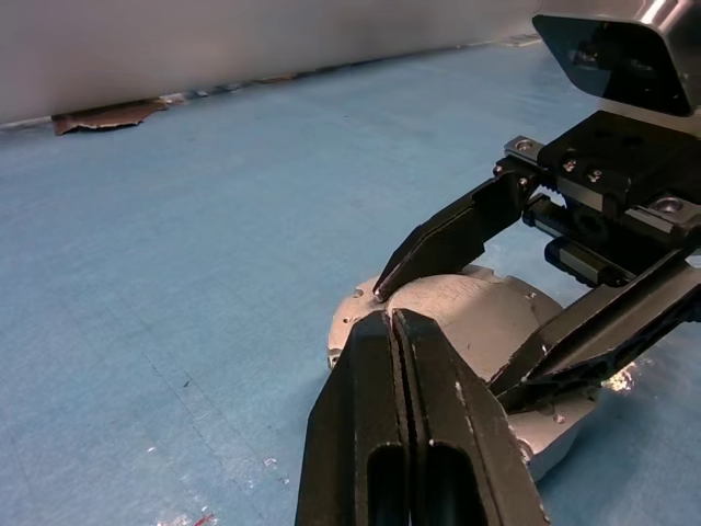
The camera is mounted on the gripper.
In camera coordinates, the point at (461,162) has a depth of thirty-seven centimetres.
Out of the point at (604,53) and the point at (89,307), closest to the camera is the point at (604,53).
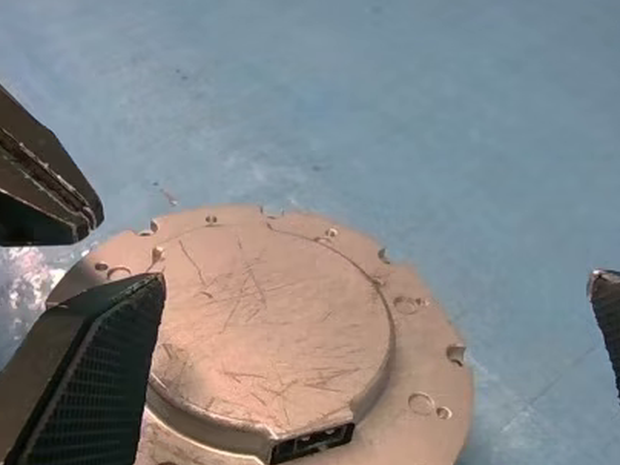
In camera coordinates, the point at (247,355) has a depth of twelve centimetres.
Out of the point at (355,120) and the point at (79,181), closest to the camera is the point at (79,181).
